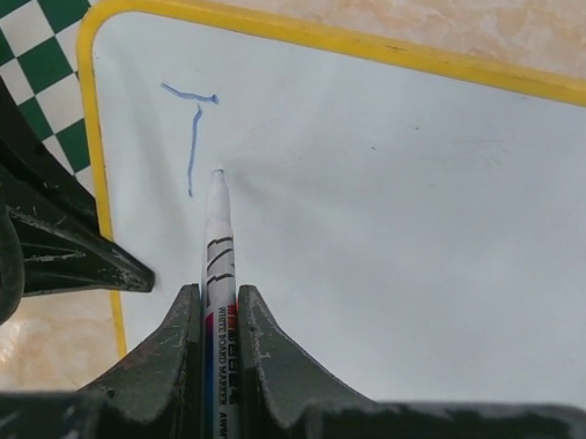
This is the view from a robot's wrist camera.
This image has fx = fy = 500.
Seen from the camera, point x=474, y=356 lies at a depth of 243 mm.
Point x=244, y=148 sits 189 mm from the camera.
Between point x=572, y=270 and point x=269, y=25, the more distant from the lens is point x=572, y=270.
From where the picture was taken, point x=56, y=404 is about 32 mm away.
